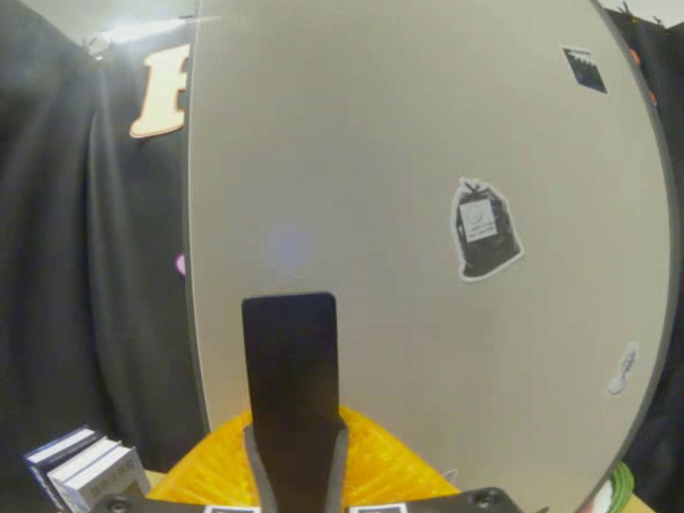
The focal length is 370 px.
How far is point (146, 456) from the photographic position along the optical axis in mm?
673

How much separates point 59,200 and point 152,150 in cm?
25.3

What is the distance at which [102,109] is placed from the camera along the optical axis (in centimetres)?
73.5

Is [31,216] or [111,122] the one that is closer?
[31,216]

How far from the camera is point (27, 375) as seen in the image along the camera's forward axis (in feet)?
1.690

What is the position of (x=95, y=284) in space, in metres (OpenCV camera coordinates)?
(-0.537, 0.071, 0.687)

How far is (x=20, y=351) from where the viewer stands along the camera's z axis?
51.5 cm

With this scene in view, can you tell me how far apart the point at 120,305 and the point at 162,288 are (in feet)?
0.377

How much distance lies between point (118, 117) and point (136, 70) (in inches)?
7.16

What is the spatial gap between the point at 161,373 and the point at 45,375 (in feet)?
0.872

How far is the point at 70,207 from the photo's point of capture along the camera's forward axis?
668 millimetres

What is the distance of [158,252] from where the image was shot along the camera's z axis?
69.4cm

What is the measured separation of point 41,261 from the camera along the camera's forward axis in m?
0.592

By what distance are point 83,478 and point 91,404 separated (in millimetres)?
399

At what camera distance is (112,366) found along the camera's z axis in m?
0.679

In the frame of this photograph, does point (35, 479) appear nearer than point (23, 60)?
Yes

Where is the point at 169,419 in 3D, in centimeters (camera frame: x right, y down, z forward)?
(-37.1, 41.6, 68.4)

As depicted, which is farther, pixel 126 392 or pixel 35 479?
pixel 126 392

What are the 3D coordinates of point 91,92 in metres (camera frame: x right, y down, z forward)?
(-0.656, -0.511, 0.735)

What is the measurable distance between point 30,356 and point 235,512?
30.80 inches

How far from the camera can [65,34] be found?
618 millimetres
